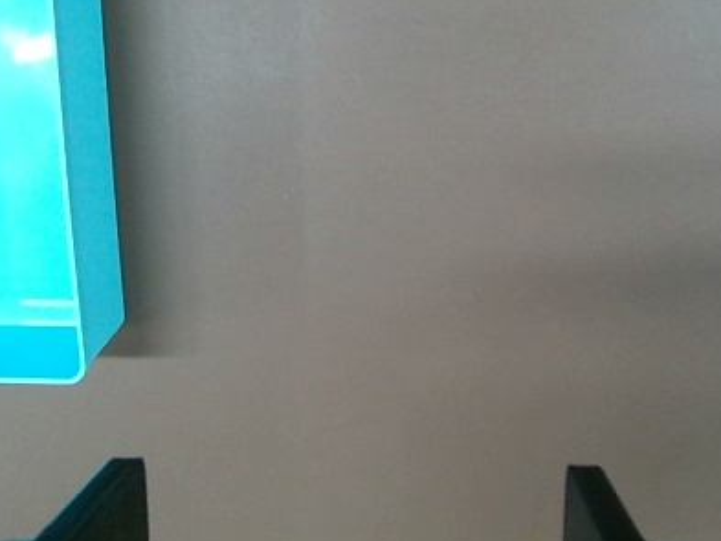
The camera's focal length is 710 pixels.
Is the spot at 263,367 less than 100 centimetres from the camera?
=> Yep
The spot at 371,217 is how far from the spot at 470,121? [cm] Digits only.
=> 11.5
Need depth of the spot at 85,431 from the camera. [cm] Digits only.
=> 67.1
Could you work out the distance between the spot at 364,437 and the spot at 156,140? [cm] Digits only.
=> 31.7
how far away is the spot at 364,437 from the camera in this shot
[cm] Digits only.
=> 65.3
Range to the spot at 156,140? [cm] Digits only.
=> 59.8
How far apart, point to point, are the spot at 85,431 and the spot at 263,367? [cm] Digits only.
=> 17.9
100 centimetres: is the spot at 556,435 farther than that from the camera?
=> Nope
